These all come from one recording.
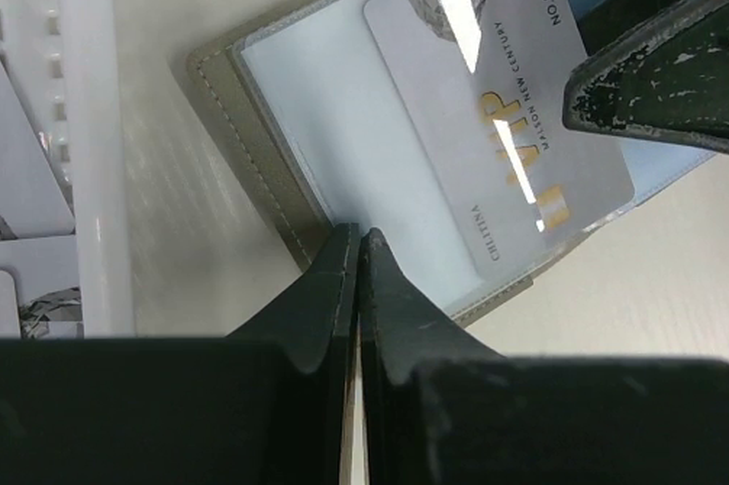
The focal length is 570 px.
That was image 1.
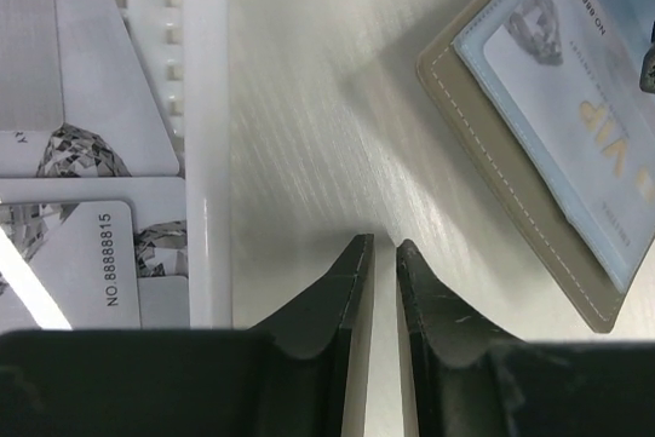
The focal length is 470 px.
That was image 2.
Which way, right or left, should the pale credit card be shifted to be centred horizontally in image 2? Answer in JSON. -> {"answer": "right"}
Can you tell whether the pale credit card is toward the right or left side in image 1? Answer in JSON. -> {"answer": "right"}
